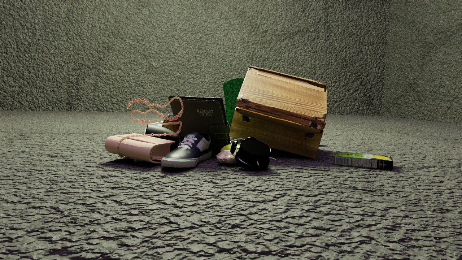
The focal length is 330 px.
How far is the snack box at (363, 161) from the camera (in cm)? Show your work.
Edges: (333, 157), (392, 163)
True size ≈ 16.6 cm
Apparent size = √((392 − 333)² + (163 − 157)²) = 59 px
Distance from the camera = focal length × true size / apparent size = 330 × 16.6 / 59 = 92.8 cm
